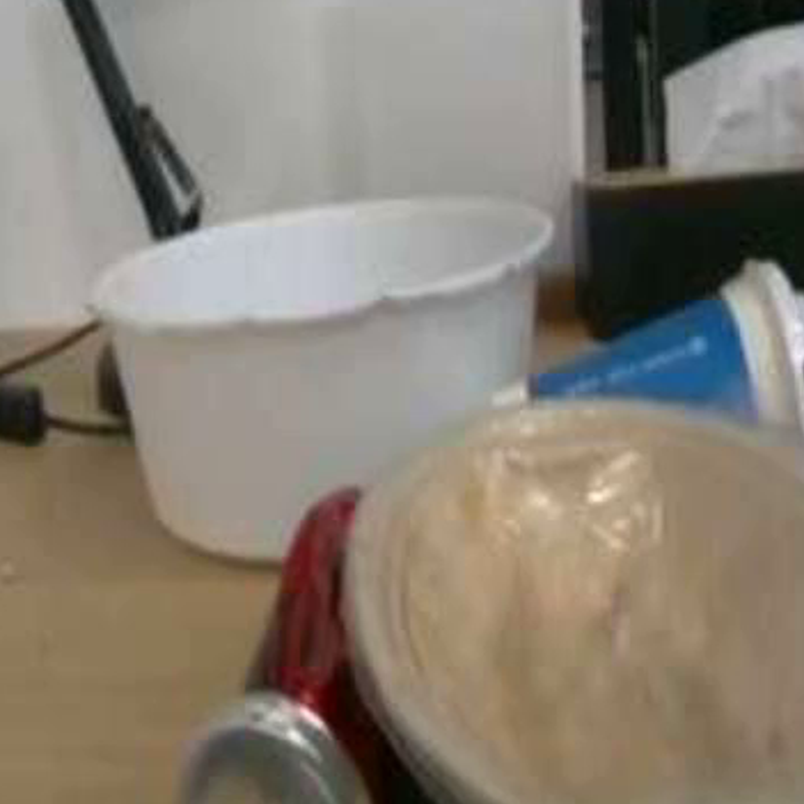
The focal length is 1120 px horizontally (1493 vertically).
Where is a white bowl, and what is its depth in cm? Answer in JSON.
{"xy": [324, 367], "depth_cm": 44.6}
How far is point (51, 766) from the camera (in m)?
0.374
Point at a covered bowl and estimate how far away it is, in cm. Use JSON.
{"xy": [637, 660], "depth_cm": 33.5}
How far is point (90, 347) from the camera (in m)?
0.832
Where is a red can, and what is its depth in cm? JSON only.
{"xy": [282, 779], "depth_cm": 27.1}
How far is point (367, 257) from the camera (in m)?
0.632
